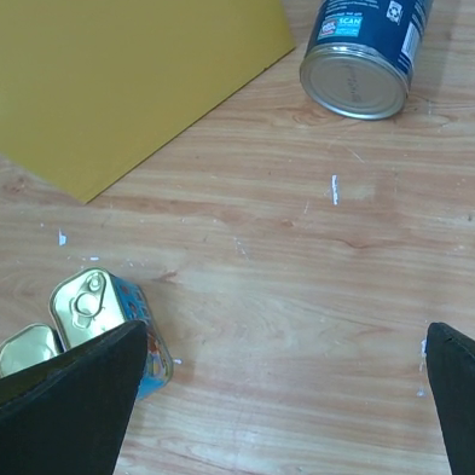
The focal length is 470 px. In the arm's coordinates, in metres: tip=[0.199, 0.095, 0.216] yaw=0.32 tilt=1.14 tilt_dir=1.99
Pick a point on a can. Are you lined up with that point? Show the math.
Can: at (358, 64)
Where the gripper would land if it went straight down: (353, 373)
Offset right in the picture ≈ 0.016 m
Offset up in the picture ≈ 0.207 m
Picture right, in the arm's axes = (cos(yaw), sin(yaw)) = (cos(0.32), sin(0.32)) = (0.949, 0.315)
Picture up, in the arm's axes = (-sin(yaw), cos(yaw)) = (-0.315, 0.949)
Move = offset right × picture right + offset up × picture up = 0.016 × (0.949, 0.315) + 0.207 × (-0.315, 0.949) = (-0.050, 0.201) m
New position = tip + move = (0.199, 0.095) + (-0.050, 0.201) = (0.149, 0.296) m
Distance to move = √((-0.050)² + 0.201²) = 0.207 m
Lined up (within 0.02 m)? 0.207 ≥ 0.02, so no
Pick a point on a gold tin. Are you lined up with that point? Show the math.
Gold tin: at (33, 346)
Where the gripper would land if it went straight down: (353, 373)
Offset right in the picture ≈ -0.235 m
Offset up in the picture ≈ 0.019 m
Picture right, in the arm's axes = (cos(yaw), sin(yaw)) = (cos(0.32), sin(0.32)) = (0.949, 0.315)
Picture up, in the arm's axes = (-sin(yaw), cos(yaw)) = (-0.315, 0.949)
Move = offset right × picture right + offset up × picture up = -0.235 × (0.949, 0.315) + 0.019 × (-0.315, 0.949) = (-0.229, -0.056) m
New position = tip + move = (0.199, 0.095) + (-0.229, -0.056) = (-0.030, 0.039) m
Distance to move = √((-0.229)² + (-0.056)²) = 0.236 m
Lined up (within 0.02 m)? 0.236 ≥ 0.02, so no
